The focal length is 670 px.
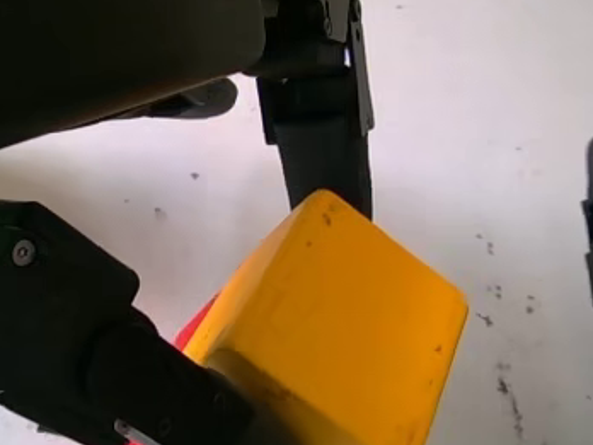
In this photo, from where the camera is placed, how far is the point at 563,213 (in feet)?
1.158

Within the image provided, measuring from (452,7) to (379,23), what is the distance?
2.32 inches

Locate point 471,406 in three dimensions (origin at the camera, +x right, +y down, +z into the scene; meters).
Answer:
(0.067, 0.072, 0.274)

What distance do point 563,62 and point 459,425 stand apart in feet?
0.804

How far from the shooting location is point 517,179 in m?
0.348

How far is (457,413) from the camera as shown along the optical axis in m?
0.270

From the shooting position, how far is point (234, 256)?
0.825ft

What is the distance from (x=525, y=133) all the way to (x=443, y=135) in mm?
57

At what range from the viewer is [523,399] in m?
0.289

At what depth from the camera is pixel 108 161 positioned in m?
0.244

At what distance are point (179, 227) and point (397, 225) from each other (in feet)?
0.330

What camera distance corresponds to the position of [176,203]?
9.83 inches

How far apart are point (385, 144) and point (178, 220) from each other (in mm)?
115

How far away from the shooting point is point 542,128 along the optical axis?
376 millimetres

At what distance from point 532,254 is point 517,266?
0.045ft

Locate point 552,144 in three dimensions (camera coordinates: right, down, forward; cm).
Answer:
(13.5, -4.2, 37.4)

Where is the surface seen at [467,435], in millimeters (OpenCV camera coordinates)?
(65, 81, 268)

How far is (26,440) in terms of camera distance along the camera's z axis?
0.190 meters
